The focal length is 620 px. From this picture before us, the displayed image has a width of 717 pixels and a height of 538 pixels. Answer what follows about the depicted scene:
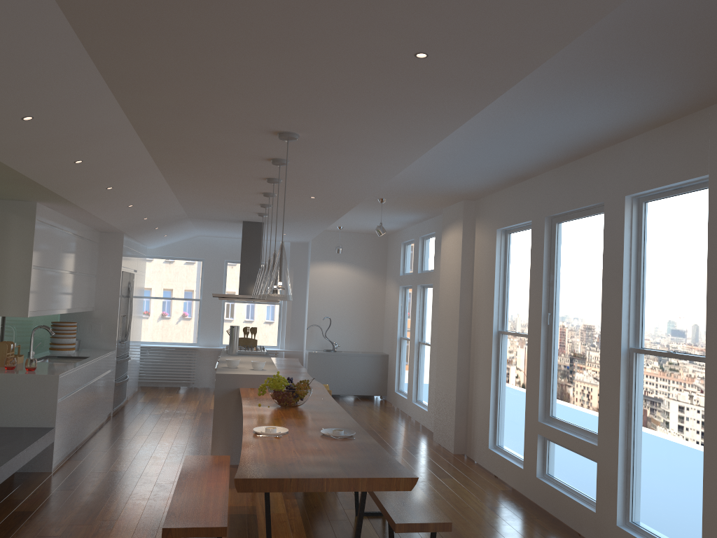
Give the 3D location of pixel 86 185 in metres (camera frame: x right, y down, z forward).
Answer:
(-2.10, -0.64, 4.80)

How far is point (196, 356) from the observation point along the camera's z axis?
1029cm

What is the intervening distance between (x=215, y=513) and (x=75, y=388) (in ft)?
10.3

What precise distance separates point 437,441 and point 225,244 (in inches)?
208

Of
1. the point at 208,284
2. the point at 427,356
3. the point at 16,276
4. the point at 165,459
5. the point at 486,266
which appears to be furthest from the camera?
the point at 208,284

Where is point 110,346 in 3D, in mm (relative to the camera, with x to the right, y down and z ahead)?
(-3069, 959, 7699)

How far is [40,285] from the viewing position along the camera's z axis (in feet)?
18.1

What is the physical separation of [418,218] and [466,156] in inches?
138

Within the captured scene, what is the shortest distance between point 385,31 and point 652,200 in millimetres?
2536

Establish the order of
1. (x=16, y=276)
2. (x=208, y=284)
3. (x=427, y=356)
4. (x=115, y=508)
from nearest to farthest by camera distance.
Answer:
1. (x=115, y=508)
2. (x=16, y=276)
3. (x=427, y=356)
4. (x=208, y=284)

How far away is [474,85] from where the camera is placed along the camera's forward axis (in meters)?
2.74

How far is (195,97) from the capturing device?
3.08 metres

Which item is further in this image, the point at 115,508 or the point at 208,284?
the point at 208,284

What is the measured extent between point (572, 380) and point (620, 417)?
734mm

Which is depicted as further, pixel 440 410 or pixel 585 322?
pixel 440 410

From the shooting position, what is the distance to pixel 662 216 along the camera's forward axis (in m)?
3.89

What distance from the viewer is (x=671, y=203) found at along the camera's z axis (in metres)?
3.82

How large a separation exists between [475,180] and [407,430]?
350cm

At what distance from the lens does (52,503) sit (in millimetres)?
4463

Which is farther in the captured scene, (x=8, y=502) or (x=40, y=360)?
(x=40, y=360)

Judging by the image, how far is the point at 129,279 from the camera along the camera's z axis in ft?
27.1

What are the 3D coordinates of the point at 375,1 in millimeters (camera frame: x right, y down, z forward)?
(56, -869, 2019)

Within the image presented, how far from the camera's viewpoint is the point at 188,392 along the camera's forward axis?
9.78 metres
